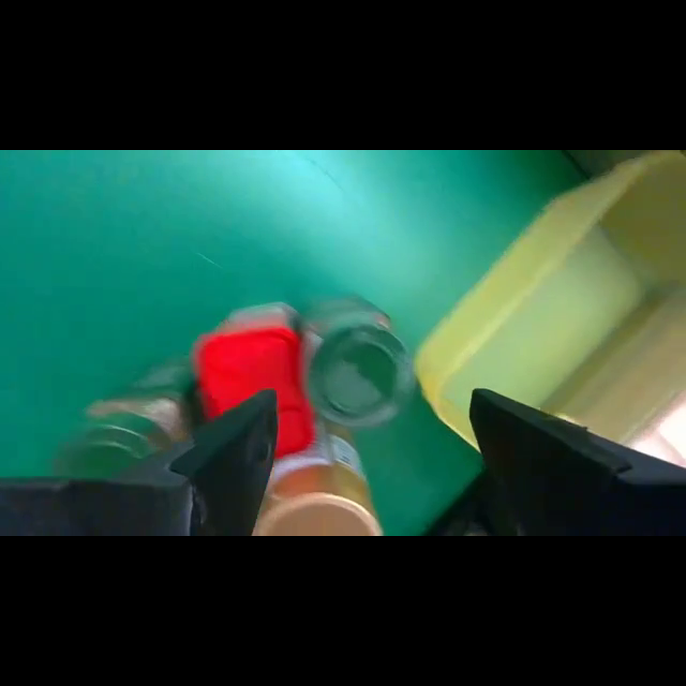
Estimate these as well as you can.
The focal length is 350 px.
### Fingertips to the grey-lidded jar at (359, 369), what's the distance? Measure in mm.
39

